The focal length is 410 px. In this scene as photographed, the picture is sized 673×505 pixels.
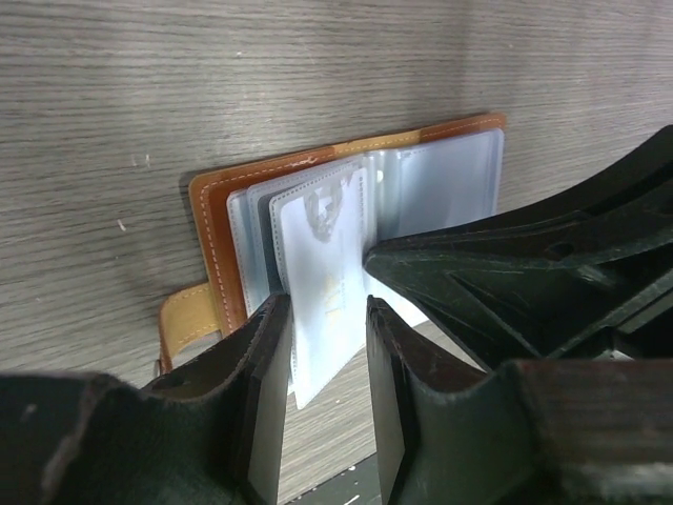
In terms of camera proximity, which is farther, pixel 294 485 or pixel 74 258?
pixel 294 485

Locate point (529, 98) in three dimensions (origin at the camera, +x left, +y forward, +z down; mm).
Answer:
(-103, 220, -84)

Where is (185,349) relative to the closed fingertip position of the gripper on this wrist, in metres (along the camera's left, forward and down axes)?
(0.055, 0.009, 0.018)

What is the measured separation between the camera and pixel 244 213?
5.65 inches

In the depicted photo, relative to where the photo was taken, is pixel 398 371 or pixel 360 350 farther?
pixel 360 350

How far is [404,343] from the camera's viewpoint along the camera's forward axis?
0.10 metres

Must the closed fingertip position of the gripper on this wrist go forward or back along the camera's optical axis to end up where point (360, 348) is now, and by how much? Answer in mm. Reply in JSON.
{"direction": "forward", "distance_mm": 67}

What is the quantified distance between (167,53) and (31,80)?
1.42 inches

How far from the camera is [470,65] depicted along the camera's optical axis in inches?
7.44

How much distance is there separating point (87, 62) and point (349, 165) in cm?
9.0

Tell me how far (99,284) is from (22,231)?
0.087 ft

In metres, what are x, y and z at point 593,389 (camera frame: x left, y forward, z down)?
(-0.021, 0.033, 0.011)

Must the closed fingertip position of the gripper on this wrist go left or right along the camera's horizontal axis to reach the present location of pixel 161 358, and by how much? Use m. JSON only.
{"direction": "left", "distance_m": 0.058}

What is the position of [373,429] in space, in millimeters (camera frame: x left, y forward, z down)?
(-22, 249, 106)

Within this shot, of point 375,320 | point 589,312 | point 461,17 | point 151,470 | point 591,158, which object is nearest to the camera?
point 151,470

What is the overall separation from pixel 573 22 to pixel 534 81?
0.04 meters

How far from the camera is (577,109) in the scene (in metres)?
0.25

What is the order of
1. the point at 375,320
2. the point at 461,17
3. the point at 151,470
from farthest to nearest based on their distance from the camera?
the point at 461,17 > the point at 375,320 > the point at 151,470

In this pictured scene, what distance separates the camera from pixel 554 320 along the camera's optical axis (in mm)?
151

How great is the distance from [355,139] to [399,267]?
0.183ft

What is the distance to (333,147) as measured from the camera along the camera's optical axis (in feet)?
0.53

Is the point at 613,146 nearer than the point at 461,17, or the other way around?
the point at 461,17

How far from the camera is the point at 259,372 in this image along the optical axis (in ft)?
0.27

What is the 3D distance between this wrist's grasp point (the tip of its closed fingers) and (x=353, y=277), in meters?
0.03

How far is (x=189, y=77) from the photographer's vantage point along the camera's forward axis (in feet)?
0.42

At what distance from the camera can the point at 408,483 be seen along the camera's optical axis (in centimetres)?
7.6

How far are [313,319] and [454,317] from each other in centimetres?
6.0
